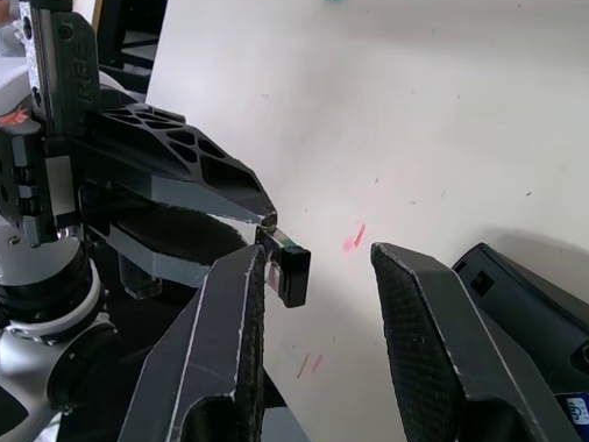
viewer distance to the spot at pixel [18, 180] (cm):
13.3
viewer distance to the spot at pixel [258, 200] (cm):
11.3
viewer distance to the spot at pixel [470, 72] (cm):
20.5
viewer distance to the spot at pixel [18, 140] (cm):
12.7
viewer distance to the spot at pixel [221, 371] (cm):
5.9
